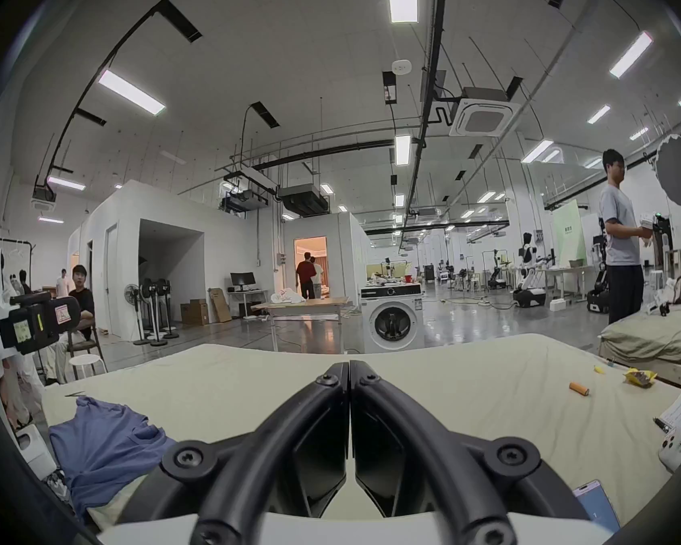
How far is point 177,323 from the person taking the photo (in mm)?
5139

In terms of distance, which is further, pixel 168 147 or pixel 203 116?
pixel 168 147

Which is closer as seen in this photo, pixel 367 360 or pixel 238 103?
pixel 367 360

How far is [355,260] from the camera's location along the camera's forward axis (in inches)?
296.54

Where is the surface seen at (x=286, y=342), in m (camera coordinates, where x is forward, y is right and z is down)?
(3.539, -0.877, 1.132)

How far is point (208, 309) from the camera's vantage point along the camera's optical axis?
17.197ft

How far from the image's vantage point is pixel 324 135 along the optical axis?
614.1 centimetres

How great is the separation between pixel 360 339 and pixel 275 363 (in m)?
2.61

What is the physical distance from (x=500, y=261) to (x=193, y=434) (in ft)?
30.91

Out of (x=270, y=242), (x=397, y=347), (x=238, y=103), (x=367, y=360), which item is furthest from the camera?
(x=270, y=242)

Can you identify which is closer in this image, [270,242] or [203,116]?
[203,116]

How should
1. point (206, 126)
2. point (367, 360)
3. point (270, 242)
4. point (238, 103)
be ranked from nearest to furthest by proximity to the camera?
point (367, 360), point (238, 103), point (206, 126), point (270, 242)

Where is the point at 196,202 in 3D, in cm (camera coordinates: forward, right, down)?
(502.9, -376.6, -176.2)

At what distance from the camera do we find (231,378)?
830mm

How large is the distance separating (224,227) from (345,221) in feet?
12.55

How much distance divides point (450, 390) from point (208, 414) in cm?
76.1

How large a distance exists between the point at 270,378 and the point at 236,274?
19.231 ft

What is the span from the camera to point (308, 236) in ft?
25.08

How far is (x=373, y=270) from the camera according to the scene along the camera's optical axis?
8.07 meters

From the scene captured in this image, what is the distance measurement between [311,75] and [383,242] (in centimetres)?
626.7

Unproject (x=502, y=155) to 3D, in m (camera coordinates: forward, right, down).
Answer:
(5.556, 5.245, -3.795)

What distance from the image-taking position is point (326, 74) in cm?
381.4

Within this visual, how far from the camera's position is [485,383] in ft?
1.95
